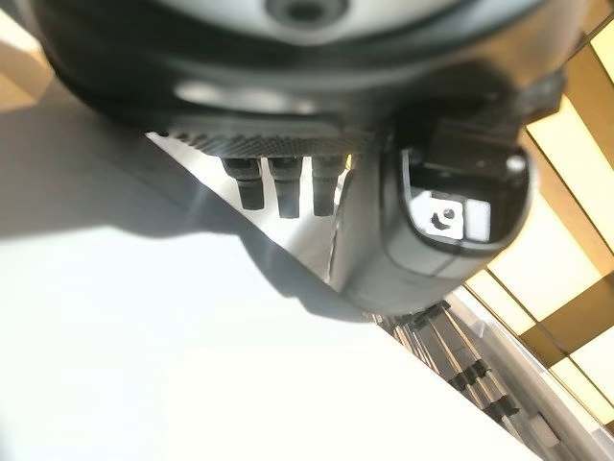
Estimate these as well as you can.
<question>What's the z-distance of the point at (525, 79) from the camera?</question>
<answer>0.047 m.</answer>
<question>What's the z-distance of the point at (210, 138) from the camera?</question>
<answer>0.067 m.</answer>
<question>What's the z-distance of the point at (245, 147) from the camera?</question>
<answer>0.073 m.</answer>
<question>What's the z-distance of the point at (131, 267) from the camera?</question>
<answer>0.072 m.</answer>
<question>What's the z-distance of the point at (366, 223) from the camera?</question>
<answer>0.070 m.</answer>
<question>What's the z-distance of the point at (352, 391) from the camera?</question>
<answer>0.076 m.</answer>
